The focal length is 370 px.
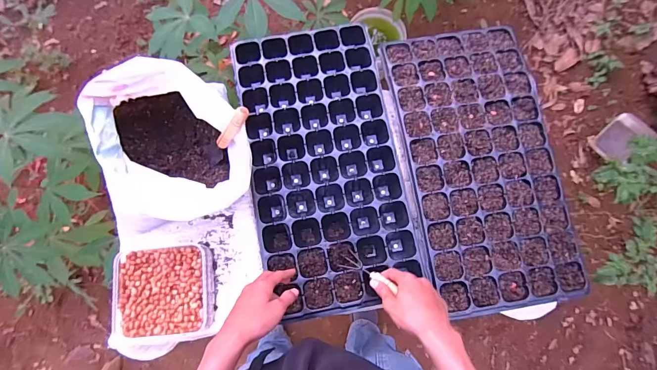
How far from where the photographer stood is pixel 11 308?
1.23 meters

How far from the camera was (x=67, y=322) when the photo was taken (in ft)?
4.18

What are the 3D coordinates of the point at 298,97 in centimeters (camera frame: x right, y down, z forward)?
(-5.8, -16.6, 70.0)

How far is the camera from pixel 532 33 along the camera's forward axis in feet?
5.19

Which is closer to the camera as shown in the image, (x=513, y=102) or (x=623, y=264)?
(x=513, y=102)

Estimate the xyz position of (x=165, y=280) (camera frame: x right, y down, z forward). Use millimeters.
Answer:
(-281, 165, 639)

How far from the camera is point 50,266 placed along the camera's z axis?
3.103ft

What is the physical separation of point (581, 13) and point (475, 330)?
4.538ft

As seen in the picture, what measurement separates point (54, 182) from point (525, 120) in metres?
1.08

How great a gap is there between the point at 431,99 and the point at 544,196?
0.889ft

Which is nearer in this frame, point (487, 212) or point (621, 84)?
point (487, 212)

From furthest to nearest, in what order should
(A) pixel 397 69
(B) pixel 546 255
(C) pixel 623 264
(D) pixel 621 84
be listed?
(D) pixel 621 84 → (C) pixel 623 264 → (A) pixel 397 69 → (B) pixel 546 255

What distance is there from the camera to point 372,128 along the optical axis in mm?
702

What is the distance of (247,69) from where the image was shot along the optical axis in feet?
2.37

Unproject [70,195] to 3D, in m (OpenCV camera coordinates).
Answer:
(-0.689, 0.028, 0.984)

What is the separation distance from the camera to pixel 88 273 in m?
1.29

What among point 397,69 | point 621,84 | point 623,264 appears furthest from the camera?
point 621,84

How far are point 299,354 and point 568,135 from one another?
1.47m

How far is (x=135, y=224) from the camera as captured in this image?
658mm

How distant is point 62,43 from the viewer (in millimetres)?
1439

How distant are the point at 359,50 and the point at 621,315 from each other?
1627mm

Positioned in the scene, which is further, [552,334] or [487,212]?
[552,334]

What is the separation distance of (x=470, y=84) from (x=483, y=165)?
0.521ft
